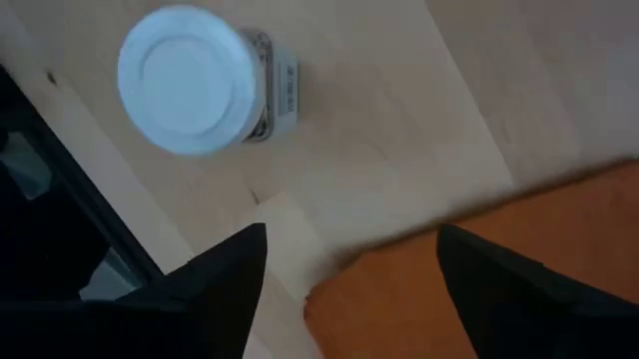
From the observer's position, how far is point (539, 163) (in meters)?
0.20

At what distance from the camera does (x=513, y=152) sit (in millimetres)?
201

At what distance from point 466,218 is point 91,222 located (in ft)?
0.87

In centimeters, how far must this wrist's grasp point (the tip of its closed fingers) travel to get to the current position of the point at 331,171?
10.7

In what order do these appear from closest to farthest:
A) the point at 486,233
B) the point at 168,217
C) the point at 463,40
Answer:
the point at 463,40 → the point at 486,233 → the point at 168,217

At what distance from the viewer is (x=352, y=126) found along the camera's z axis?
0.672 feet

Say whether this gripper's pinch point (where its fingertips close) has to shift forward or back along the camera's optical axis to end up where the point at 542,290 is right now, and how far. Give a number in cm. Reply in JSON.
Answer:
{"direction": "back", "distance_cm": 4.7}

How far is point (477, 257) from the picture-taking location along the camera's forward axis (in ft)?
0.27

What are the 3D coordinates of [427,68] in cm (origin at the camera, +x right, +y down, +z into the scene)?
(6.3, -6.7, 19.3)

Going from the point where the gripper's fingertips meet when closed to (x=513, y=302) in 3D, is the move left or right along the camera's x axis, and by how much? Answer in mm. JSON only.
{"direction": "right", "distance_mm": 31}

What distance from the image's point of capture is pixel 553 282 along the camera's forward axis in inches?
2.59

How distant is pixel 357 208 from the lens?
0.22m

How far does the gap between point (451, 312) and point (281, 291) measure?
0.12 m

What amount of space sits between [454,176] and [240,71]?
0.16 metres

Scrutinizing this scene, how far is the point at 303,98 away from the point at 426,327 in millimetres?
178

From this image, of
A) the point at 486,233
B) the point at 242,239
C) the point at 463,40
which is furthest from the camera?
the point at 486,233

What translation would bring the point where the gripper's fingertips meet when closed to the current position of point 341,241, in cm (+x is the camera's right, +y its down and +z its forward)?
(0.4, 2.4, 11.6)

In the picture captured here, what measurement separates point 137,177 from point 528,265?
0.23 metres

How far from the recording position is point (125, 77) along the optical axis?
3.91 inches

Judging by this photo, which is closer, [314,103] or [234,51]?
[234,51]

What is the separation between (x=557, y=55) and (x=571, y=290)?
0.18m

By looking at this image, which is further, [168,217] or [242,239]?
[168,217]

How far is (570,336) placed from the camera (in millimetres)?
56

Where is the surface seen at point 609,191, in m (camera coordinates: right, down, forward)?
(0.176, 0.007, 0.196)

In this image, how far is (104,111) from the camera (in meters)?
0.21

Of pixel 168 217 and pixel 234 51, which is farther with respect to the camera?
pixel 168 217

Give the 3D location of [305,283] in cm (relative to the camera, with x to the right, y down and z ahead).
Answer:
(-1.2, 7.5, 23.6)
